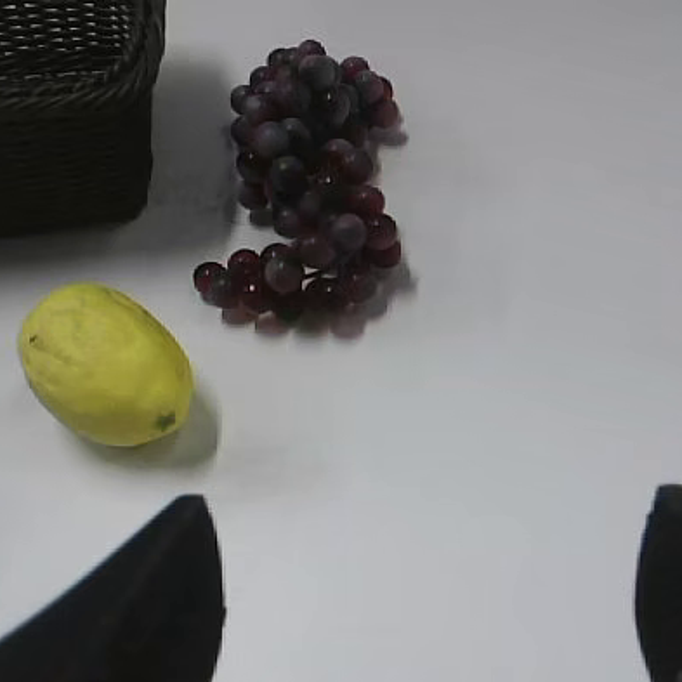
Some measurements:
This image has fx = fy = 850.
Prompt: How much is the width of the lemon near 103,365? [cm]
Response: 8.2 cm

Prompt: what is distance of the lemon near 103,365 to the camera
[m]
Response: 0.363 m

